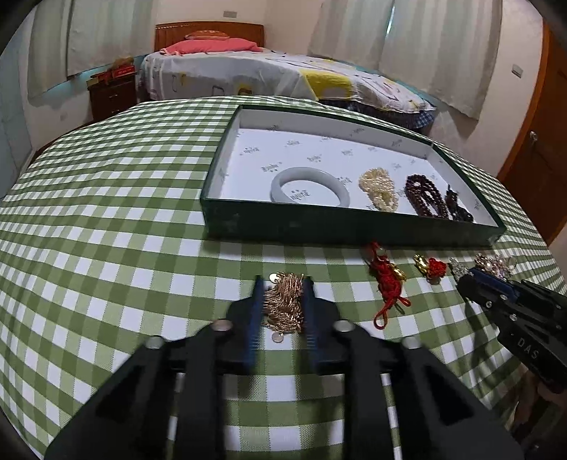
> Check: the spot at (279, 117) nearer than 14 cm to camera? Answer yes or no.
no
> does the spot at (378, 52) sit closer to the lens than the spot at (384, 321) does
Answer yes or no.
no
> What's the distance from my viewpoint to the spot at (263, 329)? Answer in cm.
about 11.2 cm
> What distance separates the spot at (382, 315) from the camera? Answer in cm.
about 12.4 cm
